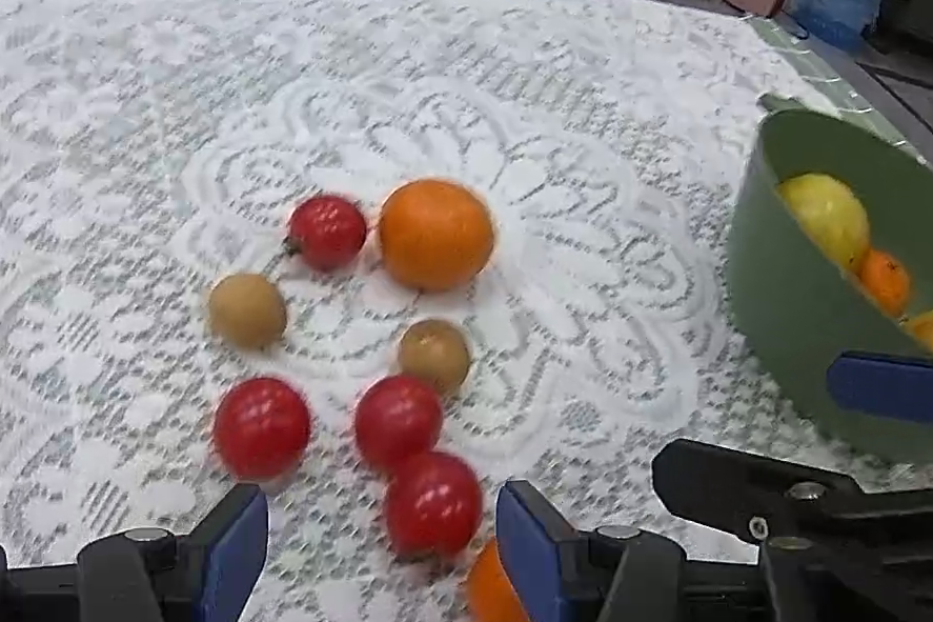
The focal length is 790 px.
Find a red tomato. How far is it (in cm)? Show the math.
Location: (262, 425)
Endpoints: (213, 428), (310, 428)
Span in pixels = 310 - 213 = 97 px
Physical span ~ 3.0 cm
Depth = focal length * physical span / span in pixels = 790 * 3.0 / 97 = 24.4 cm
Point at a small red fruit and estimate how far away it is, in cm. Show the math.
Location: (326, 231)
Endpoints: (299, 206), (357, 257)
Span in pixels = sqrt((357 - 299)**2 + (257 - 206)**2) = 77 px
Physical span ~ 3.0 cm
Depth = focal length * physical span / span in pixels = 790 * 3.0 / 77 = 30.8 cm
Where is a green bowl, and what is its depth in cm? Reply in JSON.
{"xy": [799, 311], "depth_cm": 28.3}
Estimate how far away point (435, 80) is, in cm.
45.3
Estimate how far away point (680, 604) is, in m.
0.085
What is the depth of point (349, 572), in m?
0.230
